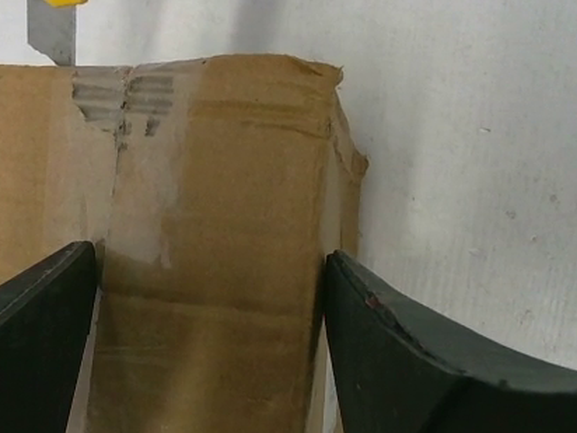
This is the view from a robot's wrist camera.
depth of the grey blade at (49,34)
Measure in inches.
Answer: The grey blade at (49,34) sits about 6.5 in away.
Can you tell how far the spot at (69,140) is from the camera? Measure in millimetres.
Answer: Estimated at 145 mm.
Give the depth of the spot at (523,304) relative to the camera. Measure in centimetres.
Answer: Approximately 24.4 cm.
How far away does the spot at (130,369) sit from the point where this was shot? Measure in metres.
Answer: 0.135 m.
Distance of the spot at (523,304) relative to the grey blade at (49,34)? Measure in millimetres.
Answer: About 213 mm.
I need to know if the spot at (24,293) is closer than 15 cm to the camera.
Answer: Yes.
